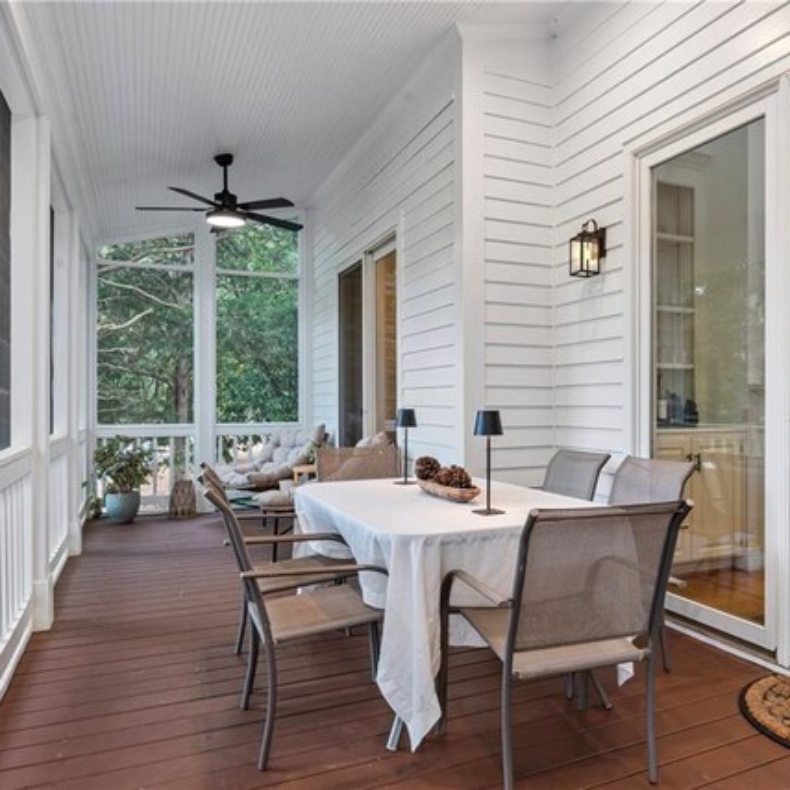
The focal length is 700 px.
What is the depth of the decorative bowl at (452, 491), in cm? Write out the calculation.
Opposite edges: (417, 485), (480, 494)
Physical span: about 27.9 cm
Span in the image = sqrt((480 - 417)^2 + (494 - 485)^2) = 64 px
Depth = focal length * physical span / span in the image = 700 * 27.9 / 64 = 305.2 cm
